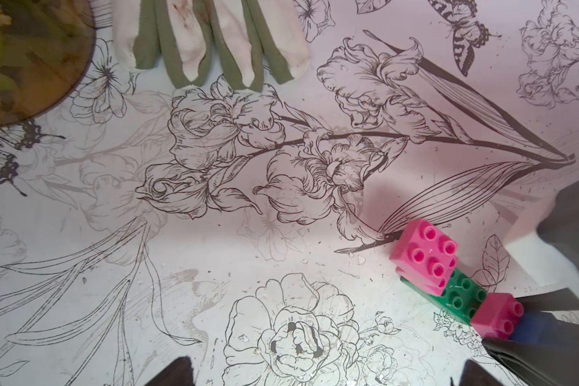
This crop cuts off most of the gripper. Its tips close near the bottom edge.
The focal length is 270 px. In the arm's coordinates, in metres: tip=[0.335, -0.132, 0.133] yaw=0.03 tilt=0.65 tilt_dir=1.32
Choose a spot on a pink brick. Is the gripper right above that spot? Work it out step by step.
Pink brick: at (497, 316)
Going straight down, the gripper lands at: (296, 316)
Error right in the picture ~ 0.137 m
Error up in the picture ~ 0.003 m
Picture right, in the arm's axes = (cos(yaw), sin(yaw)) = (cos(0.03), sin(0.03)) = (1.000, 0.030)
Picture up, in the arm's axes = (-sin(yaw), cos(yaw)) = (-0.030, 1.000)
Move = error right * picture right + error up * picture up = 0.137 * (1.000, 0.030) + 0.003 * (-0.030, 1.000) = (0.137, 0.007) m
Goal = tip + move = (0.335, -0.132) + (0.137, 0.007) = (0.472, -0.125) m
Length of the move = sqrt(0.137**2 + 0.007**2) = 0.137 m
Lined up (within 0.02 m)? 0.137 >= 0.02, so no
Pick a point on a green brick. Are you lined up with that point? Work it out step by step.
Green brick: at (463, 298)
Going straight down, the gripper lands at: (296, 316)
Error right in the picture ~ 0.127 m
Error up in the picture ~ 0.012 m
Picture right, in the arm's axes = (cos(yaw), sin(yaw)) = (cos(0.03), sin(0.03)) = (1.000, 0.030)
Picture up, in the arm's axes = (-sin(yaw), cos(yaw)) = (-0.030, 1.000)
Move = error right * picture right + error up * picture up = 0.127 * (1.000, 0.030) + 0.012 * (-0.030, 1.000) = (0.127, 0.016) m
Goal = tip + move = (0.335, -0.132) + (0.127, 0.016) = (0.462, -0.116) m
Length of the move = sqrt(0.127**2 + 0.016**2) = 0.128 m
Lined up (within 0.02 m)? 0.128 >= 0.02, so no
